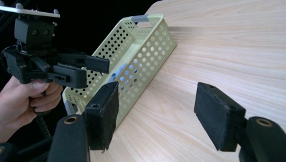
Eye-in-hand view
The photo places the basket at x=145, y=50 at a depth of thirty-one centimetres.
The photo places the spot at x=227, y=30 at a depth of twenty-nine centimetres.
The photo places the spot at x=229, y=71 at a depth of twenty-four centimetres.
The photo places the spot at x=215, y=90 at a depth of nine centimetres.
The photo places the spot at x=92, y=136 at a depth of seven centimetres.
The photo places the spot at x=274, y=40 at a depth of twenty-two centimetres.
